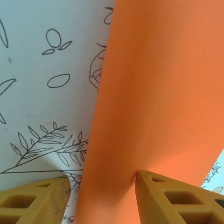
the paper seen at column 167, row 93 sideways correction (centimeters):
right by 3
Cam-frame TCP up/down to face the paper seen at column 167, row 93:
up
